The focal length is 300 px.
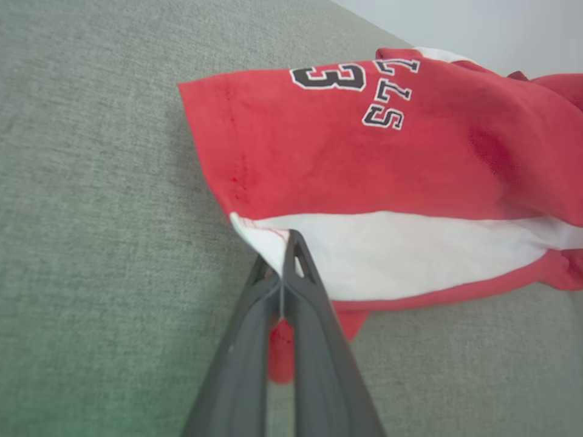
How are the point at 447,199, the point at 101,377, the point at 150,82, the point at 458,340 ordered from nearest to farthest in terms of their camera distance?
the point at 101,377
the point at 150,82
the point at 458,340
the point at 447,199

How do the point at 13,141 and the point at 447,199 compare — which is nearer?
the point at 13,141

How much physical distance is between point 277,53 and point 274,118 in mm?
85

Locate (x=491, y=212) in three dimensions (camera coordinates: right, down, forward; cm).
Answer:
(13.0, -0.4, 19.5)

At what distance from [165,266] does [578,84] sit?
0.28 metres

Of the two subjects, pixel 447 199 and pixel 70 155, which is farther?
pixel 447 199

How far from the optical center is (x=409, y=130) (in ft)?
0.52

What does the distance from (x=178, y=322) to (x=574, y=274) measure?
295 mm

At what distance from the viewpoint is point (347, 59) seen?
231 millimetres

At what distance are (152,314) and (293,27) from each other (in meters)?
0.22

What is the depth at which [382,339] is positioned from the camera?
0.415 feet

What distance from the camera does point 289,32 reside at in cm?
21.0

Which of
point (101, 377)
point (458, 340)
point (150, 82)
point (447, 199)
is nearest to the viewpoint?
point (101, 377)

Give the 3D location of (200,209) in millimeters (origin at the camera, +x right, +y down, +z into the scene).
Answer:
(-35, -4, 112)

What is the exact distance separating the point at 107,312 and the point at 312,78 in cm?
12.4

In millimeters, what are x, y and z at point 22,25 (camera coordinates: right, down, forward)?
(-109, -79, 110)

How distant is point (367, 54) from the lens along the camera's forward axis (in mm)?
254

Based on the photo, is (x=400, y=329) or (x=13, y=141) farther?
(x=400, y=329)

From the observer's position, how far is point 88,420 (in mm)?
74

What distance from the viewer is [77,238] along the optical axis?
0.09 metres

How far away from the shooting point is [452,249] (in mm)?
171

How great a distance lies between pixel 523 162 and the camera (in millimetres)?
175

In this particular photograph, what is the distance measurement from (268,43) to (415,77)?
93 millimetres
